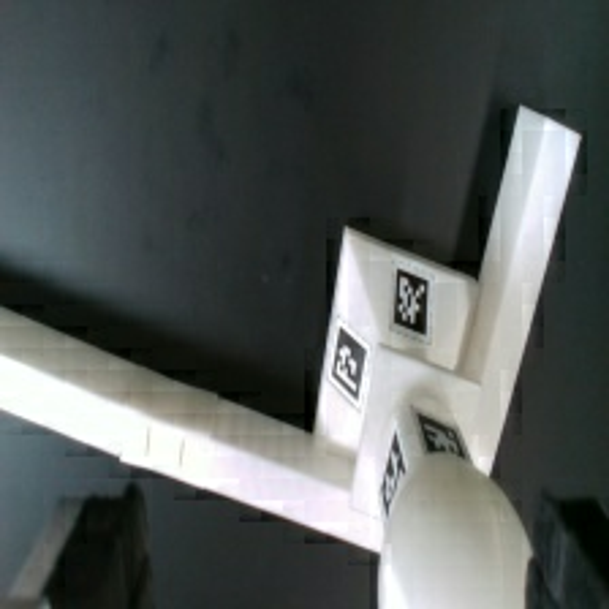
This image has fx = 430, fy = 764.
1. I need to know: is pixel (362, 207) over 140 mm from the camera? (yes/no)
yes
2. Which is farther out, pixel (384, 504) or pixel (248, 289)?
pixel (248, 289)
3. How far is pixel (398, 300) from where the picture was taken, in mm?
256 mm
